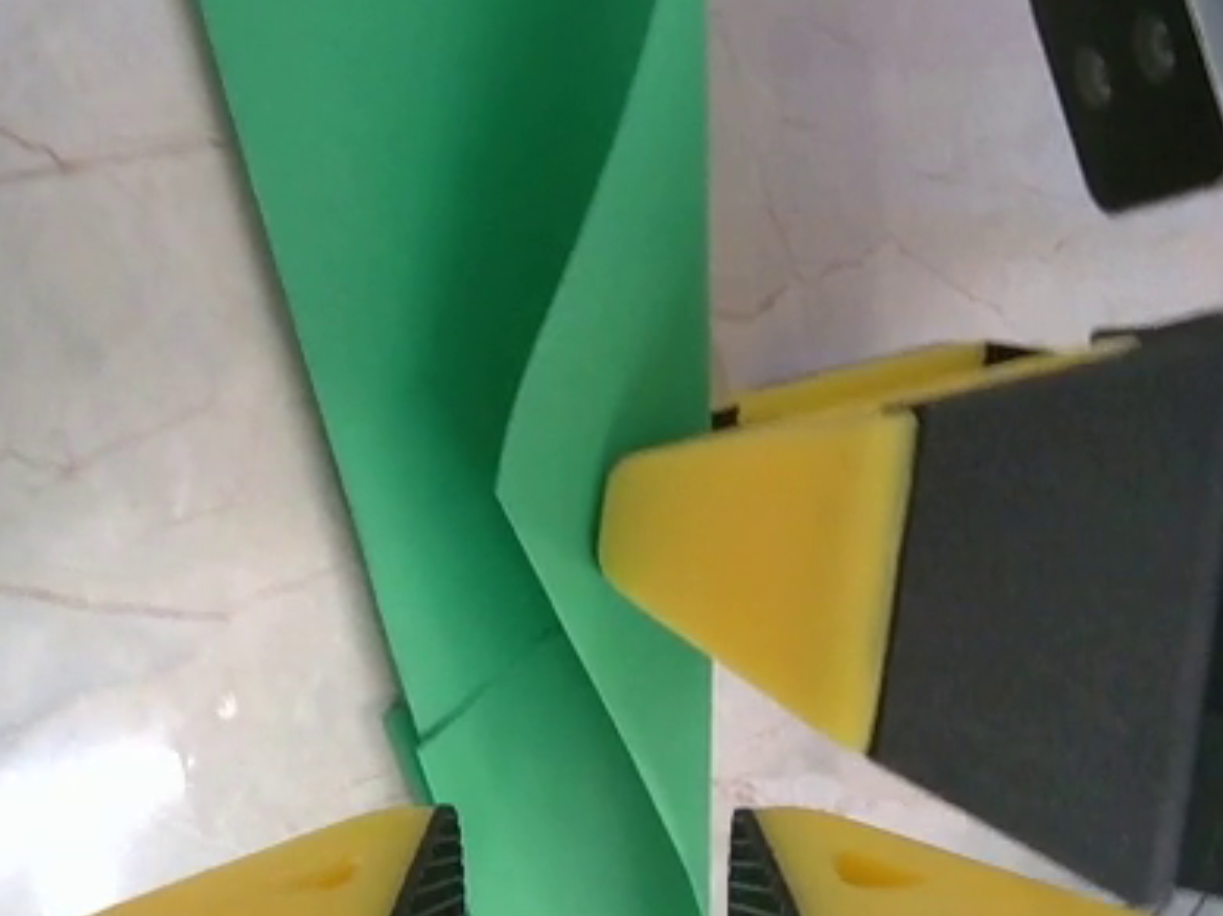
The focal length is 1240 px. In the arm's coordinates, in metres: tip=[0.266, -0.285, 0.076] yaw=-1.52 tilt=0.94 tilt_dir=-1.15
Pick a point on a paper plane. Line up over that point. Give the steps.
Paper plane: at (431, 246)
Where the gripper would land: (149, 689)
Error right in the image ≈ 0.038 m
Error up in the image ≈ 0.045 m
Image right, in the arm's axes = (cos(yaw), sin(yaw)) = (cos(-1.52), sin(-1.52)) = (0.051, -0.999)
Image up, in the arm's axes = (-sin(yaw), cos(yaw)) = (0.999, 0.051)
Move = error right × image right + error up × image up = 0.038 × (0.051, -0.999) + 0.045 × (0.999, 0.051) = (0.047, -0.036) m
Target = tip + move = (0.266, -0.285) + (0.047, -0.036) = (0.313, -0.321) m
Length of the move = √(0.047² + (-0.036)²) = 0.059 m
Lined up to begin with (within 0.02 m)? 0.059 ≥ 0.02, so no
